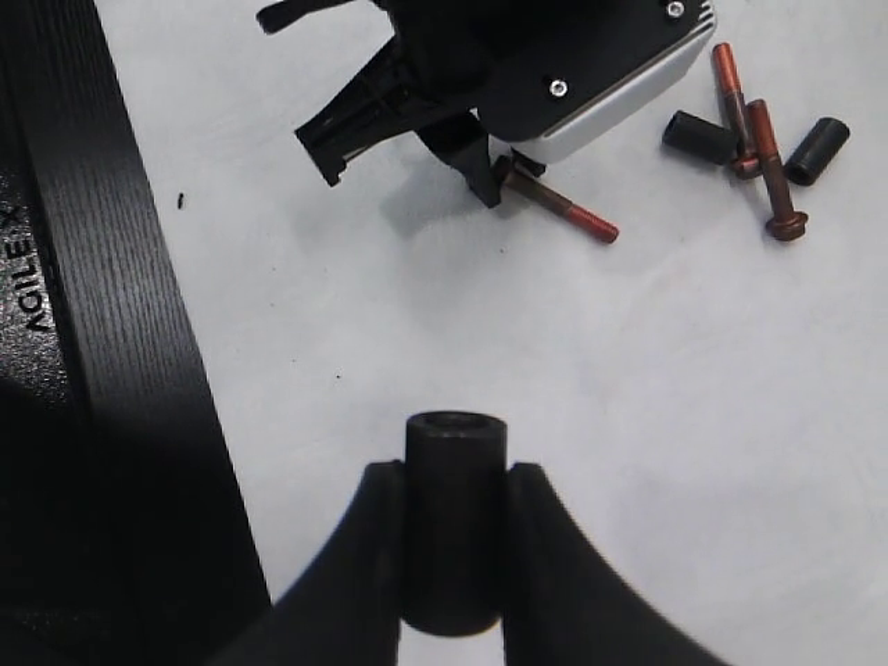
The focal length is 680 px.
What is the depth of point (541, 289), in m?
0.36
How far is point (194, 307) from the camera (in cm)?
34.8
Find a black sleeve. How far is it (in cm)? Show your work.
Location: (457, 521)
Endpoints: (452, 636), (457, 413)
Apparent size = sqrt((457 - 452)^2 + (636 - 413)^2) = 223 px
Actual size ≈ 3.4 cm
Distance from the camera = focal length * actual size / apparent size = 680 * 3.4 / 223 = 10.4 cm
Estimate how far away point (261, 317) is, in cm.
35.0
